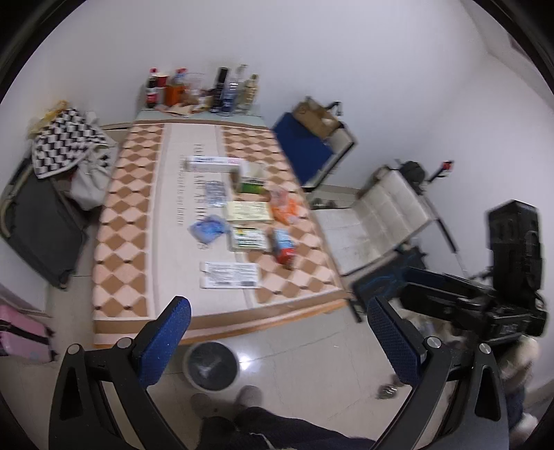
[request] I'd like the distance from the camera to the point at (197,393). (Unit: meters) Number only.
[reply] 0.838
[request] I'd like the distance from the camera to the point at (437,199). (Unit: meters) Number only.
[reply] 1.581
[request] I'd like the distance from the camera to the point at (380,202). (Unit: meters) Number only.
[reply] 1.236
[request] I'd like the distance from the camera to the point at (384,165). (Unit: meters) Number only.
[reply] 1.985
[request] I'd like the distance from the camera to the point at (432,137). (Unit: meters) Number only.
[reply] 1.572
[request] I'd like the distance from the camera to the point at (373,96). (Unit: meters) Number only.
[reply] 1.213
